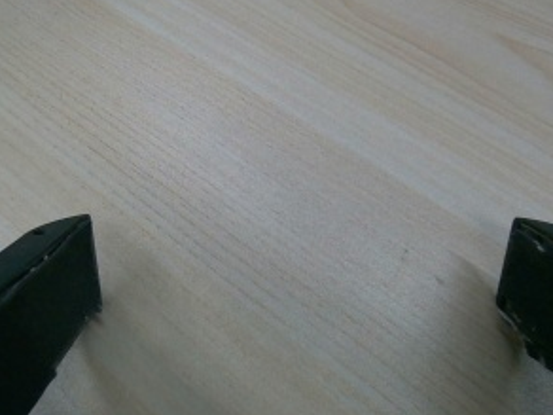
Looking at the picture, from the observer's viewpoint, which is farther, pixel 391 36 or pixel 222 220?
pixel 391 36

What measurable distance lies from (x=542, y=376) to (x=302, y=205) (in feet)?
0.265

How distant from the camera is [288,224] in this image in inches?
5.08

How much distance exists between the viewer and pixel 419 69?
0.156 m

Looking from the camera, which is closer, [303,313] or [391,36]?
[303,313]

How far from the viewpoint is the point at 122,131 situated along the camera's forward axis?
0.142 m

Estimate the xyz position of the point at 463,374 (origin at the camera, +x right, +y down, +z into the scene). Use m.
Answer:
(0.050, 0.045, 0.113)

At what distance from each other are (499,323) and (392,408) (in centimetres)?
3.9

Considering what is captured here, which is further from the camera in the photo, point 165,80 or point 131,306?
point 165,80

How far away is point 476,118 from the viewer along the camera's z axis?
14.7 cm

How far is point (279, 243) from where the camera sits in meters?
0.127

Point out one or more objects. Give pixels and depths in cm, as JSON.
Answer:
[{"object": "light wood table", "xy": [258, 148], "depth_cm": 14.0}]

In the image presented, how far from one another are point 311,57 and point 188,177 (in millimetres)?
67

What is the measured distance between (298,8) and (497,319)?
0.443 ft

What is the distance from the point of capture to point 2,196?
0.131 m

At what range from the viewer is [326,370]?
0.370 feet

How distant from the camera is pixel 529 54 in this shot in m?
0.160

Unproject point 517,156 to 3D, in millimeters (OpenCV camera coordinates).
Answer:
(81, -17, 141)
